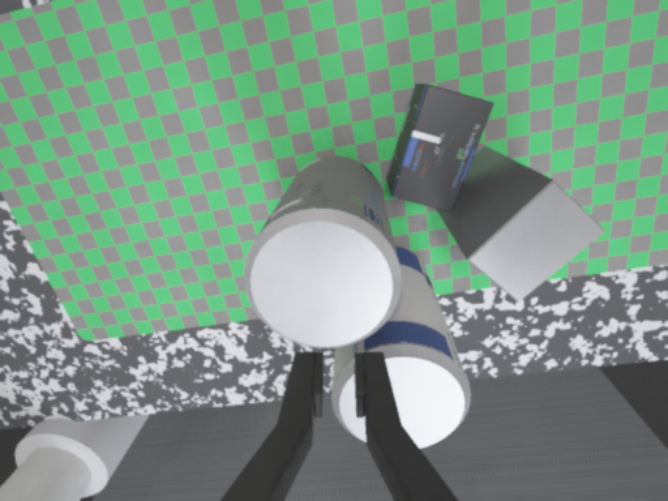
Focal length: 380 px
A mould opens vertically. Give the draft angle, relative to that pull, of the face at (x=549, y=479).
0°.
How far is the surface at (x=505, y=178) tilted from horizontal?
90°.
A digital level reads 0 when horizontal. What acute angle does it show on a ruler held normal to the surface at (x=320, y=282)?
90°.
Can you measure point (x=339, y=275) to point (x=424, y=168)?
9 centimetres.
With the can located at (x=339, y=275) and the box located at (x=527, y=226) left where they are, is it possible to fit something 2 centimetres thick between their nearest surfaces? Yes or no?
Yes.
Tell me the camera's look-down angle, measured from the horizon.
66°.
